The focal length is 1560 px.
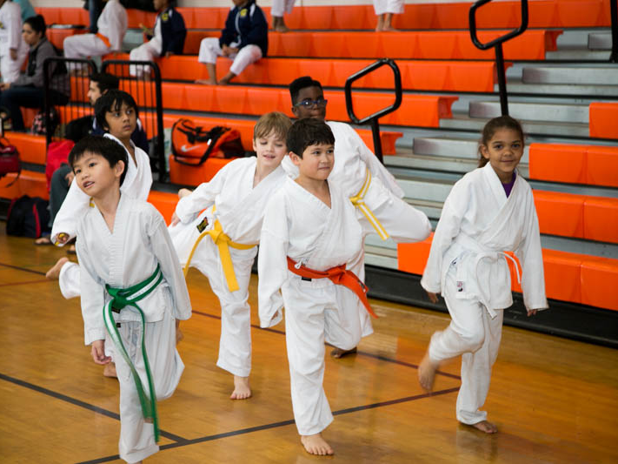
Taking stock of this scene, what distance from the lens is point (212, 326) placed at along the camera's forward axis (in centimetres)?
914

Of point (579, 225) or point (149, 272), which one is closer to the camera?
point (149, 272)

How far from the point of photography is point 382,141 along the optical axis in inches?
479

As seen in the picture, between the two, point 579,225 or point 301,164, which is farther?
point 579,225

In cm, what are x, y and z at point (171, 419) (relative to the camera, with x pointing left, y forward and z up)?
(57, 644, -77)

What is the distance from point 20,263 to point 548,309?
4872 mm

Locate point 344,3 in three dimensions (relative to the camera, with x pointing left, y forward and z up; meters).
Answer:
(-0.39, 17.08, 2.50)

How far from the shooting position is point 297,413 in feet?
19.1

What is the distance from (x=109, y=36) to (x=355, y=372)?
1050 centimetres

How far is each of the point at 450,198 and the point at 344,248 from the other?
669 mm

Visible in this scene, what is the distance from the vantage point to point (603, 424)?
21.2 ft

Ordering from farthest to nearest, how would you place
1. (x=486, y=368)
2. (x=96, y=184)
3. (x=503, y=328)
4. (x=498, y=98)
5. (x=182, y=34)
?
(x=182, y=34) → (x=498, y=98) → (x=503, y=328) → (x=486, y=368) → (x=96, y=184)

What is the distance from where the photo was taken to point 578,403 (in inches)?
273

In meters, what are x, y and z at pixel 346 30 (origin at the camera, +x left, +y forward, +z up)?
(-0.40, 16.52, 2.12)

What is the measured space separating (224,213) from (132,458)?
1.87 m

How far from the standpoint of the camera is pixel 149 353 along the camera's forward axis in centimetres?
533

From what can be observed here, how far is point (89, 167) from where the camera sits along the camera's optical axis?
204 inches

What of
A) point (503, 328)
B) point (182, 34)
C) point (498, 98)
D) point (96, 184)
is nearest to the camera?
point (96, 184)

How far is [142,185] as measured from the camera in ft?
23.3

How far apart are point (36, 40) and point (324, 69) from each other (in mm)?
3978

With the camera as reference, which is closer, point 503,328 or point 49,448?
point 49,448

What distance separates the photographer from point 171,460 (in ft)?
18.4

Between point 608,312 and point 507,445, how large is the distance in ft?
8.44
